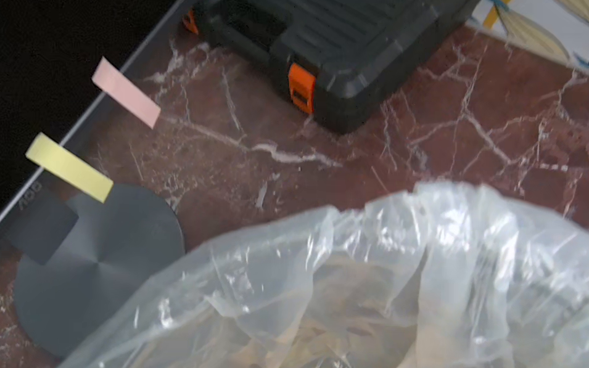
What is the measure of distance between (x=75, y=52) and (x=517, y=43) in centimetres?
53.7

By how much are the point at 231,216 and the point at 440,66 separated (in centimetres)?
33.2

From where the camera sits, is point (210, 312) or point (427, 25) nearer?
point (210, 312)

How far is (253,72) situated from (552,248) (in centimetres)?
49.9

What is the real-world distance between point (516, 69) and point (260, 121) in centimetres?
32.9

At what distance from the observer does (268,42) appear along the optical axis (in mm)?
547

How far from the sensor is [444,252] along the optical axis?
154 millimetres

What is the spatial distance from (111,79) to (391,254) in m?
0.282

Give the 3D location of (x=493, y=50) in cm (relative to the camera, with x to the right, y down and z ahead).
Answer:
(25.7, -15.9, 58.4)

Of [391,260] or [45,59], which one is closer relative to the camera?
[391,260]

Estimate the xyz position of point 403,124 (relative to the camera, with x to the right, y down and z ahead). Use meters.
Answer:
(0.132, -0.065, 0.532)

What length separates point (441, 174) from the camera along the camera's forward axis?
492mm

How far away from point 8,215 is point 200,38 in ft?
1.370

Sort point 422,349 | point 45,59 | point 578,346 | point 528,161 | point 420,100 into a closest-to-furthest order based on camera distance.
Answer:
point 578,346 < point 422,349 < point 45,59 < point 528,161 < point 420,100

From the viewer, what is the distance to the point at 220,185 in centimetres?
50.6

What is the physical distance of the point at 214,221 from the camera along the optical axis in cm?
48.0

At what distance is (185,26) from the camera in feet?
2.135

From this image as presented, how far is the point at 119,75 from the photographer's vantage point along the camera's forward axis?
13.64 inches

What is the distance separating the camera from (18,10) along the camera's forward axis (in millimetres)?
254

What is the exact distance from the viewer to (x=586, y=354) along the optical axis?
0.141m

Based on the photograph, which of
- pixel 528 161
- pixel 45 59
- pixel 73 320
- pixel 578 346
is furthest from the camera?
pixel 528 161

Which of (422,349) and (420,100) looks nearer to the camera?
(422,349)

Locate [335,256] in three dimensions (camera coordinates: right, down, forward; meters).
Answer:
(0.015, 0.027, 0.157)
